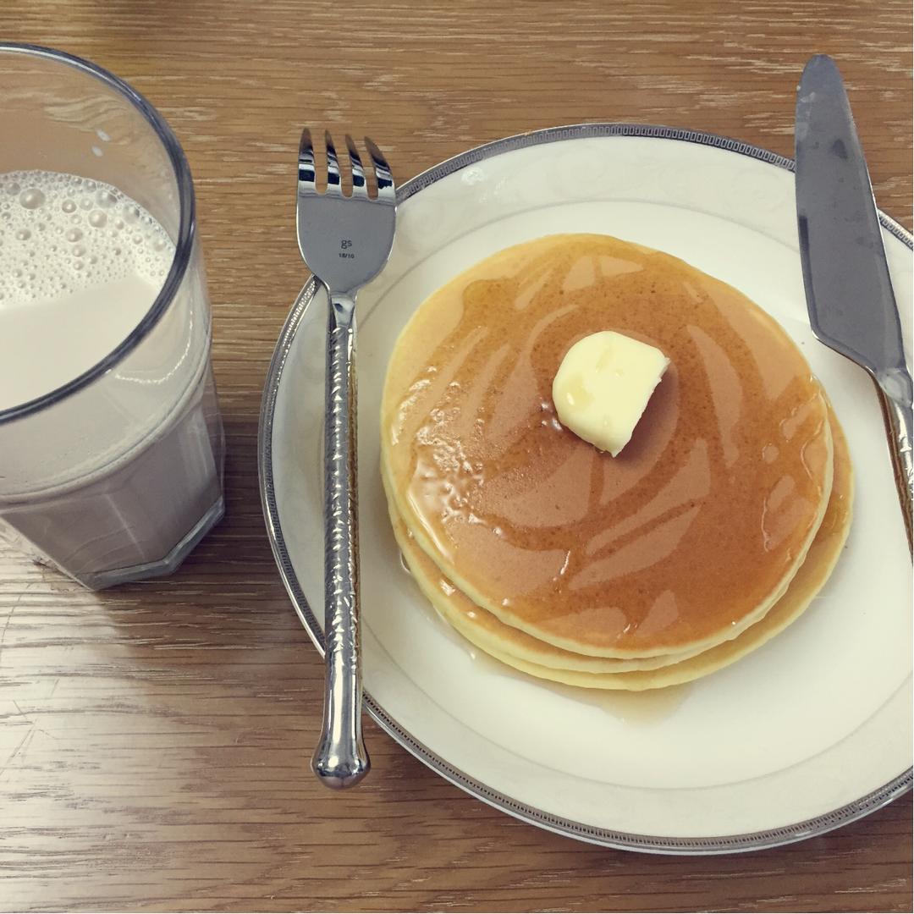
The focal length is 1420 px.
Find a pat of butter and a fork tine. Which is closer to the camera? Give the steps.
Pat of butter: at (606, 388), depth ≈ 38.2 cm
Fork tine: at (381, 172), depth ≈ 42.3 cm
Compare the depths: 38.2 < 42.3
Closer to the camera: pat of butter
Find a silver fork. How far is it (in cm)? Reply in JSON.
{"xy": [342, 270], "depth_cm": 41.0}
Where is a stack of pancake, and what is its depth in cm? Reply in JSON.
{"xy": [597, 513], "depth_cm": 38.3}
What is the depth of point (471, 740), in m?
0.366
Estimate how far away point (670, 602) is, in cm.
37.7
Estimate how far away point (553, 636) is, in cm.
37.3
